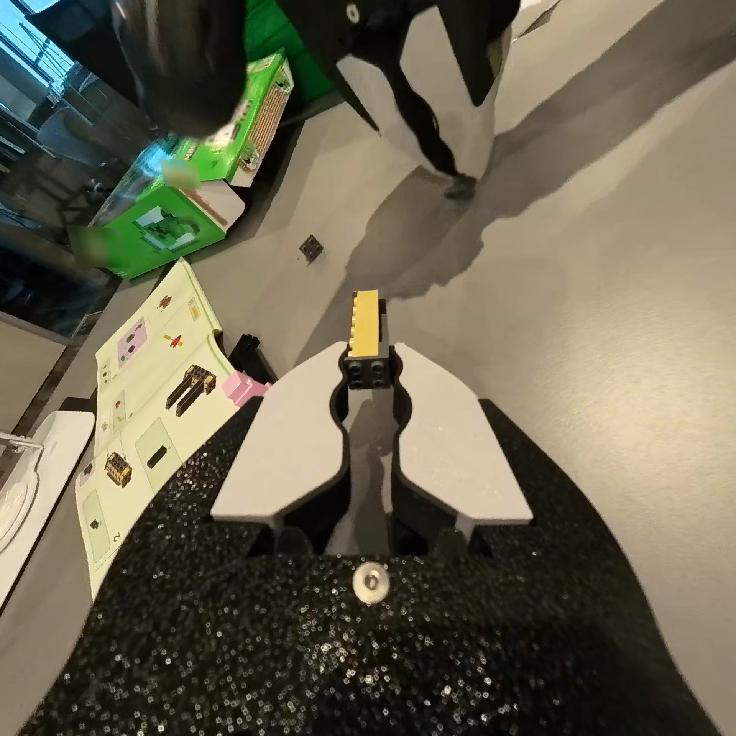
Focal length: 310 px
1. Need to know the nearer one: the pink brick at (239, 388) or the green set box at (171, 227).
The pink brick.
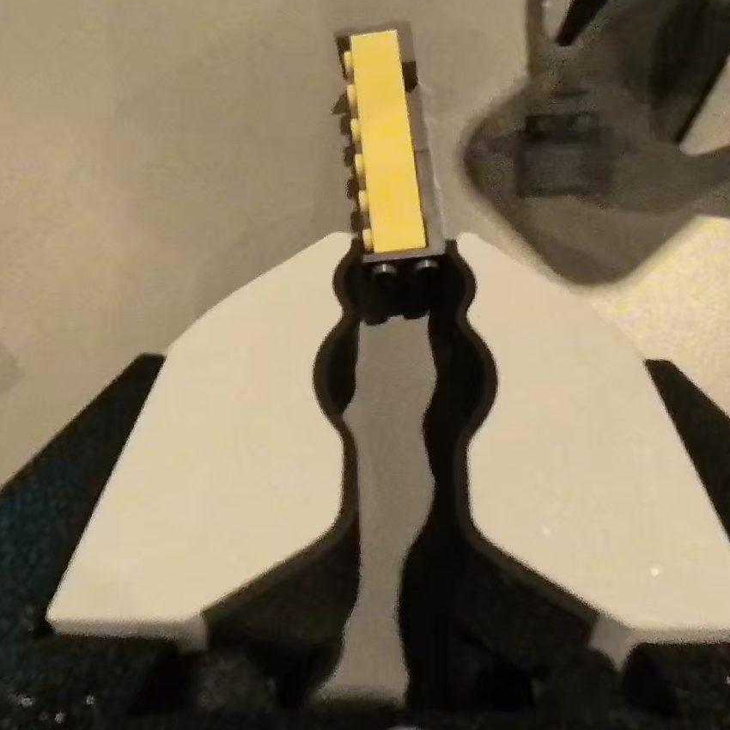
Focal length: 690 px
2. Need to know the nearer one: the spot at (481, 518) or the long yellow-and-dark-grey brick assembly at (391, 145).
The spot at (481, 518).
